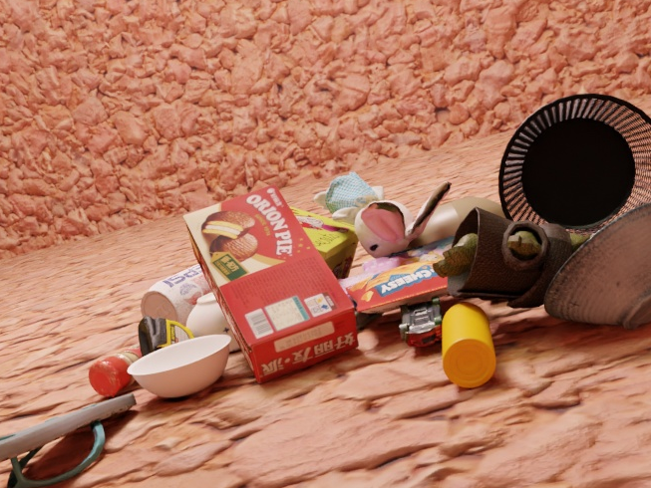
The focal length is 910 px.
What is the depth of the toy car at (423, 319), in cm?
88.9
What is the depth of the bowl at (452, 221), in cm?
120.7
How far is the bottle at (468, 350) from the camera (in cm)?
79.7
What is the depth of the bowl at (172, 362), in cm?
95.0
